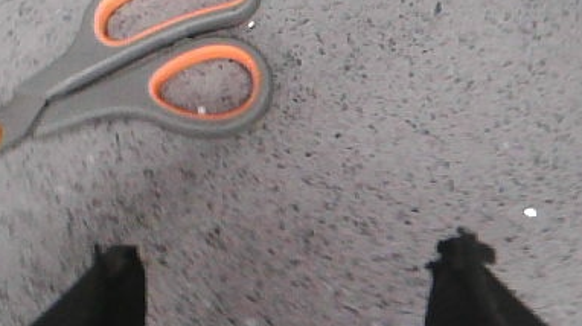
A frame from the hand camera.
Operator: If we only count the gripper's forward direction, how far is the scissors seen at (x=108, y=79) from the fingertips, in centimetres? A rough figure will do.
Robot: 18
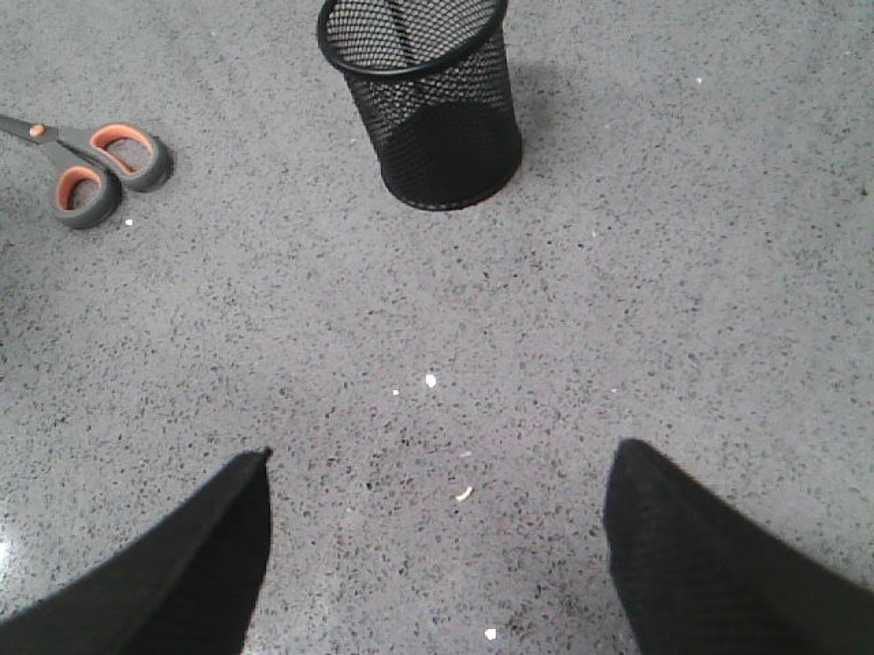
Operator: If we only count the gripper's forward direction, how far is the bucket seen at (x=425, y=103) from the fingertips, in centimetres? A rough figure will do.
Robot: 21
